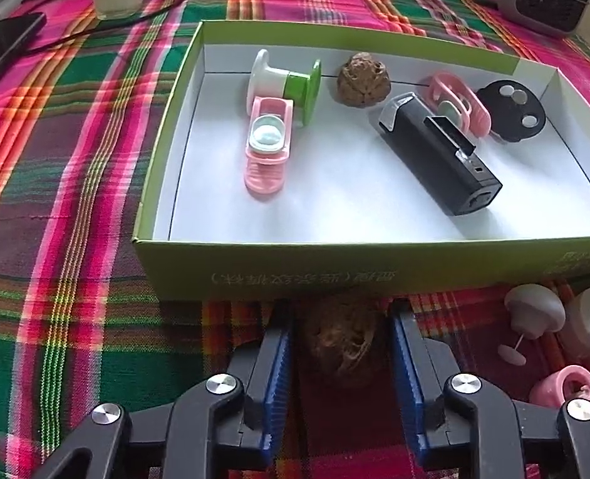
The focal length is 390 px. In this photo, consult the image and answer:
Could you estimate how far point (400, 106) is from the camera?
0.575 feet

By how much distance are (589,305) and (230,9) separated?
0.310 meters

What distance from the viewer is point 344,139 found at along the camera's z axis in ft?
0.613

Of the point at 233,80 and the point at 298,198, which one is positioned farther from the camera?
the point at 233,80

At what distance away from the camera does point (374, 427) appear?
0.373 feet

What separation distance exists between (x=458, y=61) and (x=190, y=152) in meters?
0.169

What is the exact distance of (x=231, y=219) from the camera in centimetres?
15.4

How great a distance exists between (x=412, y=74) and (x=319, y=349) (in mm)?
183

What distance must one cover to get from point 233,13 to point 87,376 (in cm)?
26.9

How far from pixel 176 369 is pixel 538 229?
0.569 feet

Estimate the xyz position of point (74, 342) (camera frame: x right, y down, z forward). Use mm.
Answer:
(-80, 38, 121)

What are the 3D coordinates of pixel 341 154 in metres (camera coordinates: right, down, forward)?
(0.022, -0.041, 0.181)

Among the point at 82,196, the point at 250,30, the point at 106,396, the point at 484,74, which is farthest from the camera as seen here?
the point at 484,74

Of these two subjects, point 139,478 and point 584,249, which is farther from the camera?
point 584,249

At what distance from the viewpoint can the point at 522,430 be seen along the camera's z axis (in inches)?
2.50

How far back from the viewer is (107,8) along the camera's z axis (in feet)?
0.821

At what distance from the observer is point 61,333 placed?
122 millimetres

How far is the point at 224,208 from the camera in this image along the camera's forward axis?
0.156 meters

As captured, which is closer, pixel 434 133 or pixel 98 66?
pixel 434 133

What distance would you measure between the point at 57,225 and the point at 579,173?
29.0 centimetres

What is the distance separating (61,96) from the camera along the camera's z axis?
197 mm

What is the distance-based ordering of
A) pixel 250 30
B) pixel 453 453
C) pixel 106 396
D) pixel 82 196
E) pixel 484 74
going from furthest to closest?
pixel 484 74 → pixel 250 30 → pixel 82 196 → pixel 106 396 → pixel 453 453

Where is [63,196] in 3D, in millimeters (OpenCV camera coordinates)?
(-108, -17, 155)
